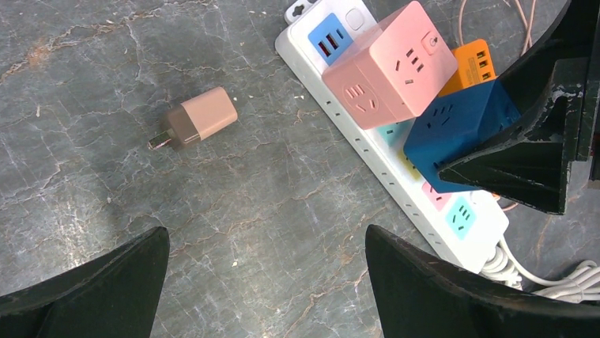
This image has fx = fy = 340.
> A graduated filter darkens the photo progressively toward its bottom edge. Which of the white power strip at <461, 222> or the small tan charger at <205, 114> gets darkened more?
the white power strip
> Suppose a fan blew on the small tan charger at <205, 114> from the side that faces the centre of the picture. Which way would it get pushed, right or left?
left
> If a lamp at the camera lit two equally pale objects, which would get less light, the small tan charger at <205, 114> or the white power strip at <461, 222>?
the white power strip
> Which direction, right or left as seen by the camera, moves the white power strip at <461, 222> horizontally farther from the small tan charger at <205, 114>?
right
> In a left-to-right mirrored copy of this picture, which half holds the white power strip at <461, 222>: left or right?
left
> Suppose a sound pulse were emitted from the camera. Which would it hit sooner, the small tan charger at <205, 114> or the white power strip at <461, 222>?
the small tan charger
